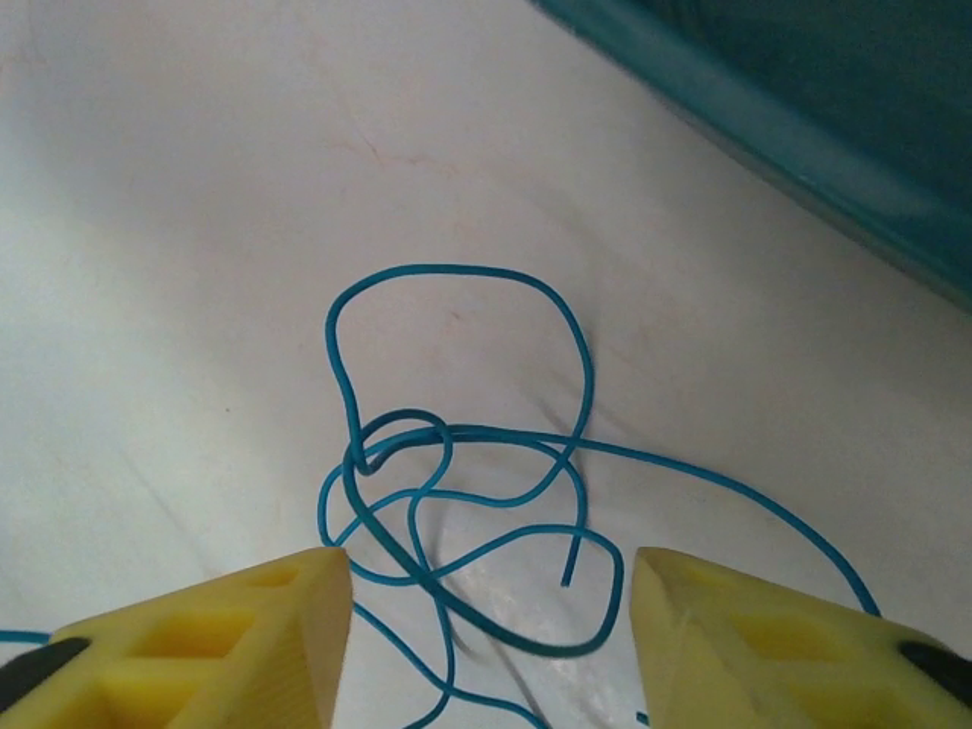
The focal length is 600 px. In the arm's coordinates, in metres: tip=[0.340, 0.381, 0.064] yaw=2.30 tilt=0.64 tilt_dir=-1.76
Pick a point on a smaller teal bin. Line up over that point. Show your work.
Smaller teal bin: at (842, 97)
Going straight down, the gripper lands at: (573, 518)
Offset right in the image ≈ 0.053 m
Offset up in the image ≈ 0.084 m
Image right, in the arm's axes = (cos(yaw), sin(yaw)) = (cos(2.30), sin(2.30)) = (-0.666, 0.746)
Image up, in the arm's axes = (-sin(yaw), cos(yaw)) = (-0.746, -0.666)
Move = offset right × image right + offset up × image up = 0.053 × (-0.666, 0.746) + 0.084 × (-0.746, -0.666) = (-0.098, -0.016) m
Goal = tip + move = (0.340, 0.381) + (-0.098, -0.016) = (0.242, 0.365) m
Distance to move = √((-0.098)² + (-0.016)²) = 0.099 m
Lined up before the move (within 0.02 m)? 0.099 ≥ 0.02, so no
